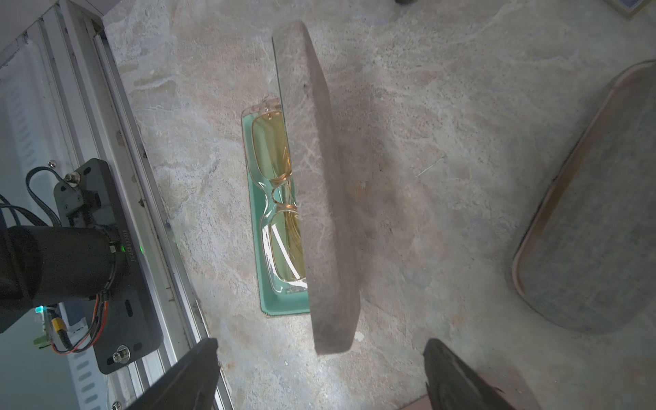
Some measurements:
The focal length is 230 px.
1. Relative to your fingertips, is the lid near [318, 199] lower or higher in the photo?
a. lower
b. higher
b
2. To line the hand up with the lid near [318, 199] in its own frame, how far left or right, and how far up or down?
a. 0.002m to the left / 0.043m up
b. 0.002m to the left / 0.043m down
a
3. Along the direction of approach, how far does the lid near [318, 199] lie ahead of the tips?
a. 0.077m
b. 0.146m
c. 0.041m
c
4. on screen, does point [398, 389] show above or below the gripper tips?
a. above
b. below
b
